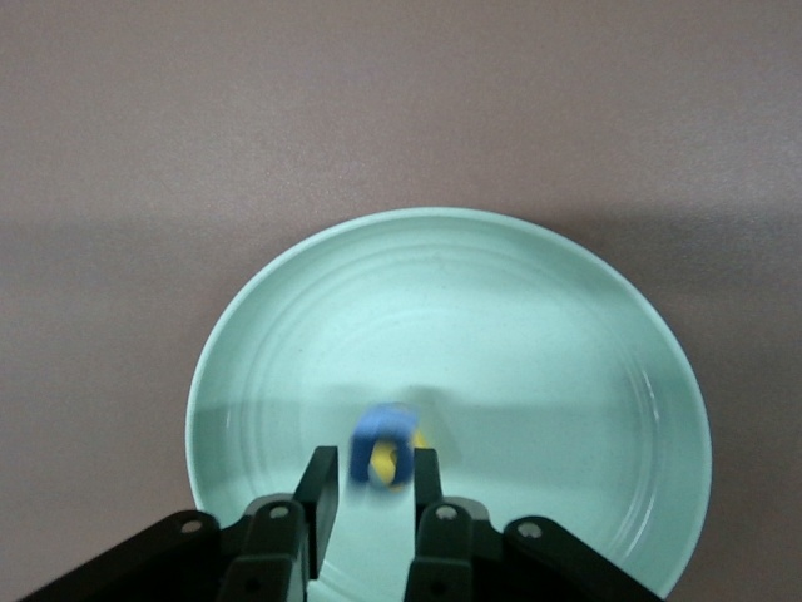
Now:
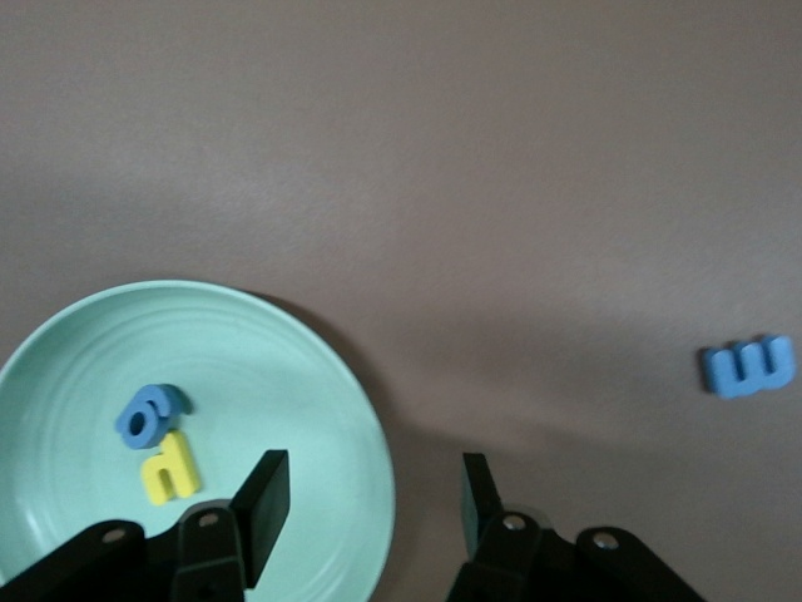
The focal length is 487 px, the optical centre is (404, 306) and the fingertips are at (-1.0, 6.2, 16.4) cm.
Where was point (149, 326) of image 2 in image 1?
[334, 288]
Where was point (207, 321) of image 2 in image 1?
[400, 265]
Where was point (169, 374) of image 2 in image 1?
[369, 339]
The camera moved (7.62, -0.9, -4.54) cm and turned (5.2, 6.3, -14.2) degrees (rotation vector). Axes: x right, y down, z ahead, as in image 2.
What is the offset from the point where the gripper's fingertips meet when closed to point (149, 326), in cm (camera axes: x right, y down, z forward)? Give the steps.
Match in image 1: (334, 288)
Lens distortion: small
Corrected for the turn = (334, 288) rotated by (-5.2, -6.3, 14.2) degrees = (280, 308)
Shift in x = 280 - 149 = 131 px
Pixels from centre = 280 - 404 = -124 px
Depth = (focal length * move right - pixels from centre * move ahead) / shift = (487 * 7.62 - (-124) * (-4.54)) / 131 = (3710.94 - 562.96) / 131 = 3147.98 / 131 = 24.0 cm
Right of the camera = (x - centre x) * depth / focal length = (149 - 404) * 24.0 / 487 = -12.6 cm
Down from the camera = (y - centre y) * depth / focal length = (326 - 306) * 24.0 / 487 = 1.0 cm
Offset = (right, down, depth) - fingertips = (-12.6, 1.0, 24.0) - (-1.0, 6.2, 16.4) = (-11.6, -5.2, 7.6) cm
Would closing now pinch that exact spot? no
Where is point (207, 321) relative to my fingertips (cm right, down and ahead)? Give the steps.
Match in image 1: (400, 265)
Lens distortion: small
Corrected for the turn = (400, 265) rotated by (-5.2, -6.3, 14.2) degrees = (352, 302)
Shift in x = 352 - 207 = 145 px
Pixels from centre = 352 - 404 = -52 px
Depth = (focal length * move right - pixels from centre * move ahead) / shift = (487 * 7.62 - (-52) * (-4.54)) / 145 = (3710.94 - 236.08) / 145 = 3474.86 / 145 = 24.0 cm
Right of the camera = (x - centre x) * depth / focal length = (207 - 404) * 24.0 / 487 = -9.7 cm
Down from the camera = (y - centre y) * depth / focal length = (321 - 306) * 24.0 / 487 = 0.7 cm
Offset = (right, down, depth) - fingertips = (-9.7, 0.7, 24.0) - (-1.0, 6.2, 16.4) = (-8.7, -5.5, 7.6) cm
Would closing now pinch that exact spot? no
